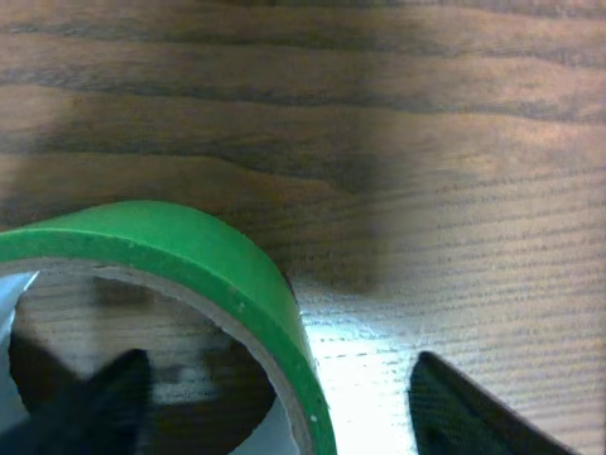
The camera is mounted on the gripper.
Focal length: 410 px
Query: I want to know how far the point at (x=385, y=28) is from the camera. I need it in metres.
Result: about 0.122 m
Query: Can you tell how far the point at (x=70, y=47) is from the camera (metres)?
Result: about 0.108 m
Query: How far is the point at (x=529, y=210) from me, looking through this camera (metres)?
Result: about 0.134 m
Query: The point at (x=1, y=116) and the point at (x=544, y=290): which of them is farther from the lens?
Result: the point at (x=544, y=290)
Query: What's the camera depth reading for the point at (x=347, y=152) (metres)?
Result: about 0.123 m
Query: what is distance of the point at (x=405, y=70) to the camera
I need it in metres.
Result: about 0.124 m
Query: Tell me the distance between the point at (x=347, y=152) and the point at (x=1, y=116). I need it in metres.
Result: about 0.097 m
